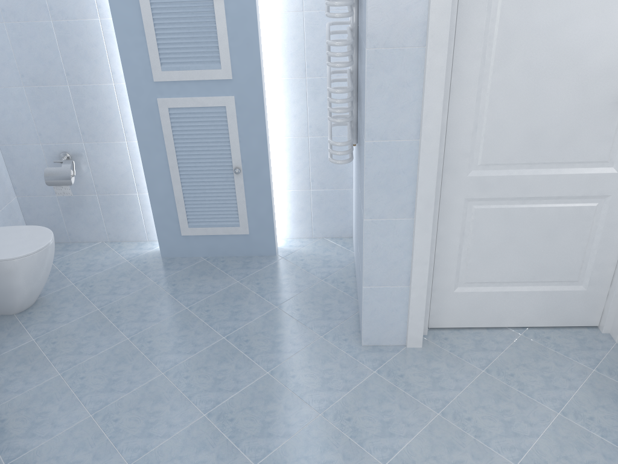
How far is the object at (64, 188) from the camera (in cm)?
312.2
